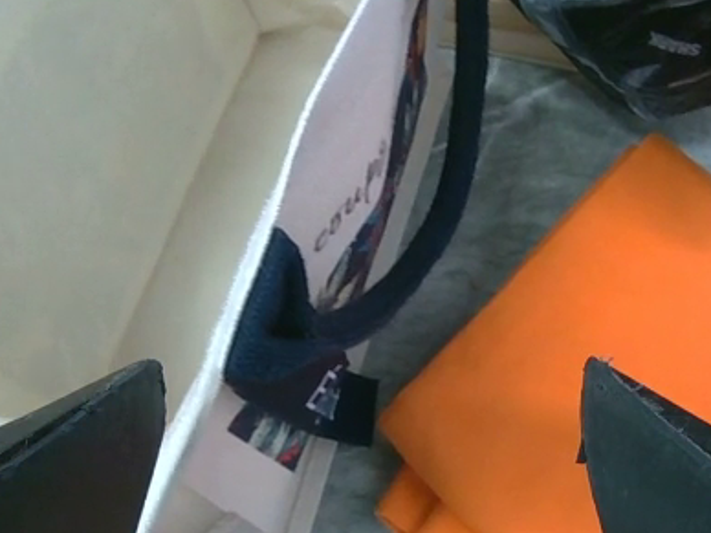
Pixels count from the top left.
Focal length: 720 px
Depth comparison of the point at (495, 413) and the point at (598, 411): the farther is the point at (495, 413).
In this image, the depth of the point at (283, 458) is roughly 31.6 centimeters.
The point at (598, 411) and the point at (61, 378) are 31.5 centimeters apart.
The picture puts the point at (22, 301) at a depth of 33.3 centimeters.
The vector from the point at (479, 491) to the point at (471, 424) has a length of 3.3 centimeters.
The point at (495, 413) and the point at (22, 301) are 23.1 centimeters apart.
